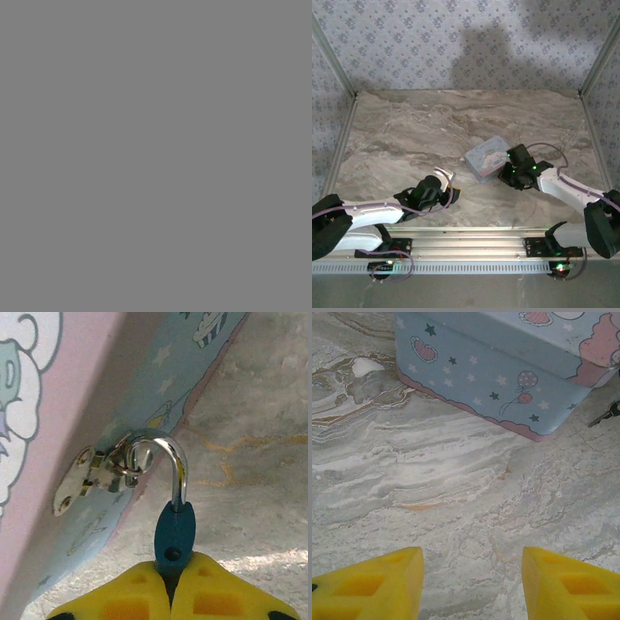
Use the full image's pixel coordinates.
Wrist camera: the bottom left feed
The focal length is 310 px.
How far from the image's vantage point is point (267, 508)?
0.406ft

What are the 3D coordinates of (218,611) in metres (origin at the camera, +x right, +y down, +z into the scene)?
(0.015, 0.034, 0.073)

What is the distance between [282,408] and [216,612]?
7.5cm

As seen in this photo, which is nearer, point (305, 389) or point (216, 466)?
point (305, 389)

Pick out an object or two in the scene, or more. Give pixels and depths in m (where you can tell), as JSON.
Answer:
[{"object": "padlock", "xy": [175, 535], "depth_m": 0.086}, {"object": "hasp", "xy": [82, 478]}, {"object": "cartoon-printed tin box", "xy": [31, 428]}]

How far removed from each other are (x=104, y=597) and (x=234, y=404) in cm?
8.4

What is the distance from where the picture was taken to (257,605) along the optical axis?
0.214 feet

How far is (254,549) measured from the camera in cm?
13.1

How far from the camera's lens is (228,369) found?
0.118 metres

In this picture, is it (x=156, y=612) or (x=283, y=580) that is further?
(x=283, y=580)

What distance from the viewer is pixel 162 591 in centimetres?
7.3

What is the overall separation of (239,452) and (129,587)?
72 millimetres

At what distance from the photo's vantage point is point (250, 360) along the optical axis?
113 mm

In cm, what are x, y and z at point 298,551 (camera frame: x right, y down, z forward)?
(5.8, 3.4, 12.2)

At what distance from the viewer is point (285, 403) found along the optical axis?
11.1 cm

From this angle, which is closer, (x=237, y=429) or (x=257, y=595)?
(x=257, y=595)

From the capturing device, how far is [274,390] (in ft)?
0.365

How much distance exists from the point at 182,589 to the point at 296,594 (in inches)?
3.13
